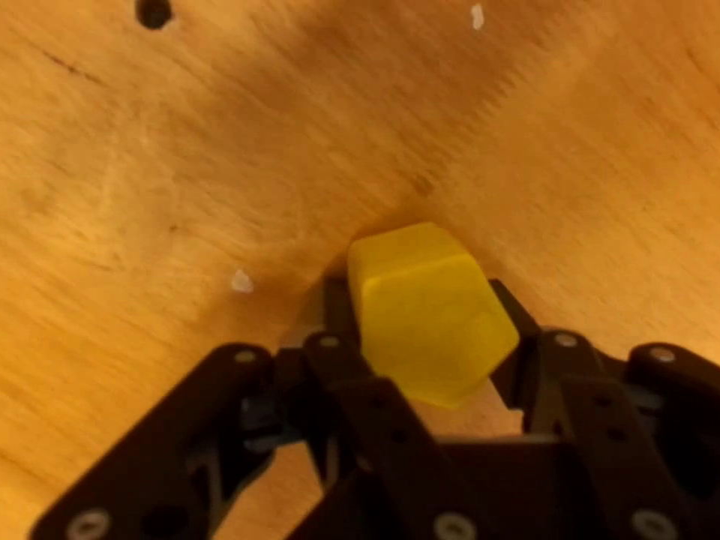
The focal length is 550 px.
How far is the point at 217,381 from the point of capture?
10.6cm

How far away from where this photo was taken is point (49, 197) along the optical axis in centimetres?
15.4

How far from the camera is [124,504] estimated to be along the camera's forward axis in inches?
3.01

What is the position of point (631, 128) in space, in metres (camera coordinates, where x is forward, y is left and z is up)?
(0.173, -0.082, 0.043)

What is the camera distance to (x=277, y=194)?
0.16 metres

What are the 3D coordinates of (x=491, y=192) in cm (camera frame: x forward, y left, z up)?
(17.2, -4.0, 2.4)

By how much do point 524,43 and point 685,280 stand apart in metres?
0.09

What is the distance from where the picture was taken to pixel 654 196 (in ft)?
0.59

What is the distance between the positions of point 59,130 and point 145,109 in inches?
0.98

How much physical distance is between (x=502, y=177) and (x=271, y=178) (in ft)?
0.23

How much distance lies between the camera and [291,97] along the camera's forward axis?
0.515 ft

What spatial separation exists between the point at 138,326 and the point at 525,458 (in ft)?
0.40

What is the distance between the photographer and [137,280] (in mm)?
164

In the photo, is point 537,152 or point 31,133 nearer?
point 31,133

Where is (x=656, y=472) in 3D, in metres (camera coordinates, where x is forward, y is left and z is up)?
(0.080, -0.041, -0.028)

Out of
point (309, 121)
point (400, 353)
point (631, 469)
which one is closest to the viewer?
point (631, 469)

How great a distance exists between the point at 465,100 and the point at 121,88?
0.10 meters

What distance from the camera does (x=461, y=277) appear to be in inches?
5.43

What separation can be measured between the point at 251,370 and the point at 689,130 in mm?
153

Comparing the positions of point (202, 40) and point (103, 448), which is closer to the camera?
point (202, 40)

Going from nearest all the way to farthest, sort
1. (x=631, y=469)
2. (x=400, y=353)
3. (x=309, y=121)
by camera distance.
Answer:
(x=631, y=469)
(x=400, y=353)
(x=309, y=121)

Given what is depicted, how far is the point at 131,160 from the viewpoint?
0.508 feet
